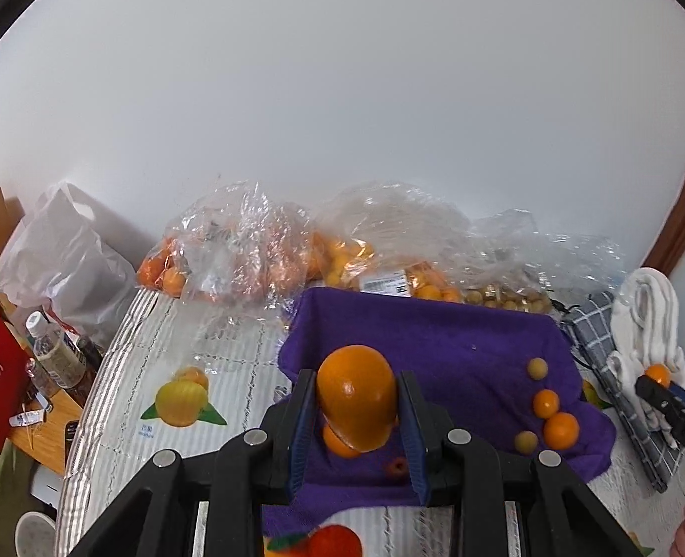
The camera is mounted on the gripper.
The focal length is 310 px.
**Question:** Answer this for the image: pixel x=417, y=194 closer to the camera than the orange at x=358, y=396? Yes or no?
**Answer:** no

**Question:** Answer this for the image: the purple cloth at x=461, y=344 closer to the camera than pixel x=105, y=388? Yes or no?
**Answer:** no

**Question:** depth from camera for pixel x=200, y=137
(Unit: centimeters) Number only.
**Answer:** 35.1

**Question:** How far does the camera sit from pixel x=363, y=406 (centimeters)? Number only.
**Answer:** 10.1

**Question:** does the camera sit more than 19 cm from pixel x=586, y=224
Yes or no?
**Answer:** yes

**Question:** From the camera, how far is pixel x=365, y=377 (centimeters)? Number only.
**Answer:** 10.4

